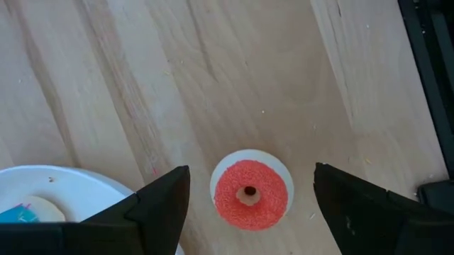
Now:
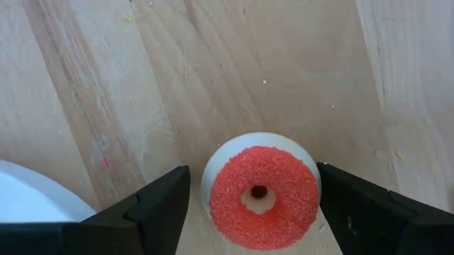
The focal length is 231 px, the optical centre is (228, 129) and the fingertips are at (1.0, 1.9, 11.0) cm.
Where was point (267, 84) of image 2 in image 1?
[264, 113]
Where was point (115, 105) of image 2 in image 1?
[160, 131]
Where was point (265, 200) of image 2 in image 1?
[254, 196]
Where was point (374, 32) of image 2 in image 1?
[342, 72]
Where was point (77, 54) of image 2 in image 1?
[134, 99]
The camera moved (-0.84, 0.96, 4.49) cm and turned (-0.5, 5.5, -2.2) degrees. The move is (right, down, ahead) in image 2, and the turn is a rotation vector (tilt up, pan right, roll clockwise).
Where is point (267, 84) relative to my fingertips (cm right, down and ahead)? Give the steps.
Match in image 1: (264, 113)
Lens distortion: small
With the camera's turn undone = (264, 113) rotated by (0.5, -5.5, 2.2) degrees = (242, 112)
Shift in y = 112 − 84 = 28 px
Pixels from centre = 112 − 129 = -17 px
Depth = (focal length × move down − pixels from centre × move ahead) ÷ shift = (231 × 0.96 − (-17) × 4.49) ÷ 28 = (221.76 − (-76.33)) ÷ 28 = 298.09 ÷ 28 = 10.6 cm
Right of the camera = (x − centre x) × depth ÷ focal length = (267 − 228) × 10.6 ÷ 231 = 1.8 cm
Down from the camera = (y − centre y) × depth ÷ focal length = (84 − 129) × 10.6 ÷ 231 = -2.1 cm
Offset = (right, down, depth) − fingertips = (1.8, -2.1, 10.6) − (1.0, 1.9, 11.0) = (0.8, -4.0, -0.4) cm
Is that point where the fingertips would close? no
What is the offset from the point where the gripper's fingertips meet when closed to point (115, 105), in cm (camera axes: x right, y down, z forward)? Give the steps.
Match in image 1: (160, 131)
Lens distortion: small
With the camera's turn undone = (160, 131) rotated by (0.5, -5.5, 2.2) degrees = (135, 126)
Shift in y = 126 − 105 = 21 px
Pixels from centre = 126 − 129 = -3 px
Depth = (focal length × move down − pixels from centre × move ahead) ÷ shift = (231 × 0.96 − (-3) × 4.49) ÷ 21 = (221.76 − (-13.47)) ÷ 21 = 235.23 ÷ 21 = 11.2 cm
Right of the camera = (x − centre x) × depth ÷ focal length = (115 − 228) × 11.2 ÷ 231 = -5.5 cm
Down from the camera = (y − centre y) × depth ÷ focal length = (105 − 129) × 11.2 ÷ 231 = -1.2 cm
Offset = (right, down, depth) − fingertips = (-5.5, -1.2, 11.2) − (1.0, 1.9, 11.0) = (-6.5, -3.1, 0.2) cm
Is that point where the fingertips would close? no
